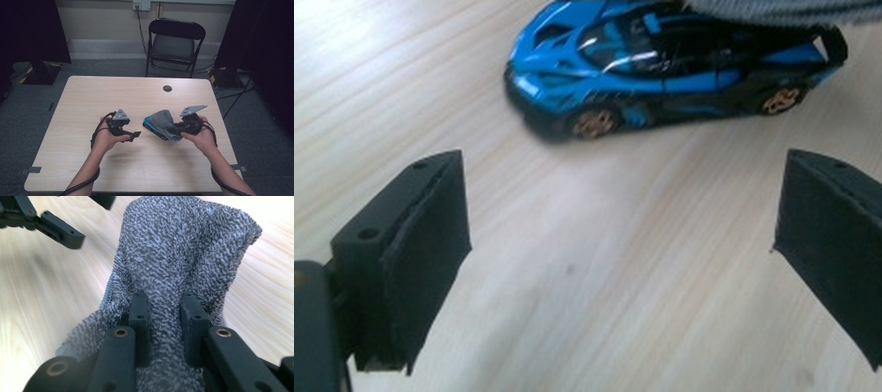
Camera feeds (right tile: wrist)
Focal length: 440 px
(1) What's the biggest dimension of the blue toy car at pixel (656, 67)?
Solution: 15.2 cm
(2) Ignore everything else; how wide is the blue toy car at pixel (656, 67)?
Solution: 5.5 cm
